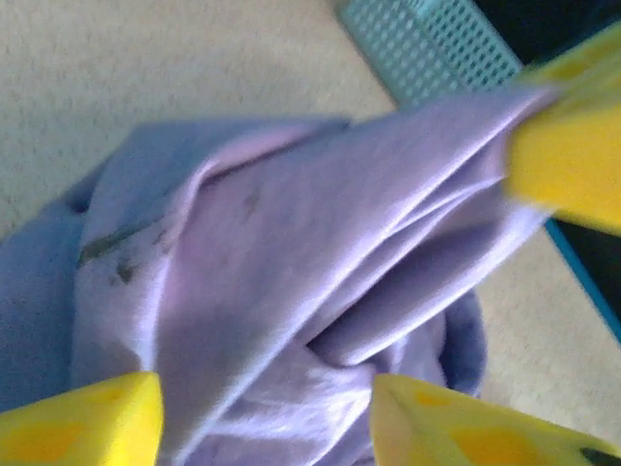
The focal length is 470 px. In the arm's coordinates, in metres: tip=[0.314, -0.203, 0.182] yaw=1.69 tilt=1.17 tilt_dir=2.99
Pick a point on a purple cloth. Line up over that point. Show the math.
Purple cloth: at (268, 263)
Going straight down, the gripper lands at: (227, 414)
Offset right in the picture ≈ -0.006 m, after correcting for the viewing angle (in raw pixels, the point is right of the landing spot)
Offset up in the picture ≈ 0.025 m
Picture right, in the arm's axes = (cos(yaw), sin(yaw)) = (cos(1.69), sin(1.69)) = (-0.119, 0.993)
Picture up, in the arm's axes = (-sin(yaw), cos(yaw)) = (-0.993, -0.119)
Move = offset right × picture right + offset up × picture up = -0.006 × (-0.119, 0.993) + 0.025 × (-0.993, -0.119) = (-0.024, -0.009) m
New position = tip + move = (0.314, -0.203) + (-0.024, -0.009) = (0.290, -0.212) m
Length of the move = √((-0.024)² + (-0.009)²) = 0.026 m
Lined up before moving (within 0.02 m)? 0.026 ≥ 0.02, so no
